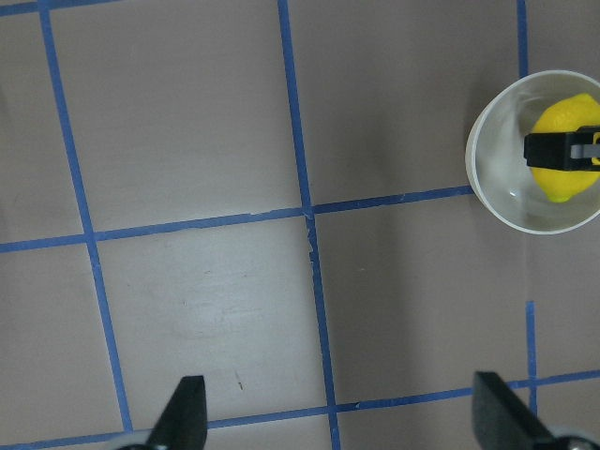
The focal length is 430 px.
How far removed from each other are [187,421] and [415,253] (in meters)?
0.392

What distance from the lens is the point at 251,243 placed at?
47.7 centimetres

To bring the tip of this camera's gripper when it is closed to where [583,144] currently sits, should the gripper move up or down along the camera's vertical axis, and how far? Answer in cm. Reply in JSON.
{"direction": "up", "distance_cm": 12.3}

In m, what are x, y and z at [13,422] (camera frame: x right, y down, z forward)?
(-0.337, 0.228, 0.504)

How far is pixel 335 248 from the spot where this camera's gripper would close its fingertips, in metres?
0.322

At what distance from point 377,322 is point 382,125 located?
0.219 m

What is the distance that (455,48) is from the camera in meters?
0.449

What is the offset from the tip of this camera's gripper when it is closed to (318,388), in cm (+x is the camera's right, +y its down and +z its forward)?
(0.6, 13.1, 34.7)

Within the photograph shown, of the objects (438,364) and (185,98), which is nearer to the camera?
(185,98)

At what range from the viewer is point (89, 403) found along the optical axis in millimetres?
502

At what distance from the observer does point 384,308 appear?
1.618ft

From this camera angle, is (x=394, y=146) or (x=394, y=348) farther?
(x=394, y=348)

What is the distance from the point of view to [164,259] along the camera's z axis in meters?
0.477

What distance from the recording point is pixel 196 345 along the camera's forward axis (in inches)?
19.47

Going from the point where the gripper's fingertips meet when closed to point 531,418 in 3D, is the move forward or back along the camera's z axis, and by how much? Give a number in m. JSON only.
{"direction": "back", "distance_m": 0.046}

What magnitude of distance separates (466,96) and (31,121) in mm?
454

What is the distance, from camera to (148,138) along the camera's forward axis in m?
0.455

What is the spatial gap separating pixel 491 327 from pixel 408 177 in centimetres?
20.1

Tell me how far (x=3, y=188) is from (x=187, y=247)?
0.202 m

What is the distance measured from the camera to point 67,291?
480 mm

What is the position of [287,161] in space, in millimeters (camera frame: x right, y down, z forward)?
(-16, -69, 463)

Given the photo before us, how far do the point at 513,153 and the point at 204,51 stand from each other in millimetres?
341

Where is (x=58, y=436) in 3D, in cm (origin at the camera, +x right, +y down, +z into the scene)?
(-28.6, 24.6, 50.8)

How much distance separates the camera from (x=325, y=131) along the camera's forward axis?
459 mm

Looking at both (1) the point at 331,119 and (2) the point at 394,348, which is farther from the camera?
(2) the point at 394,348
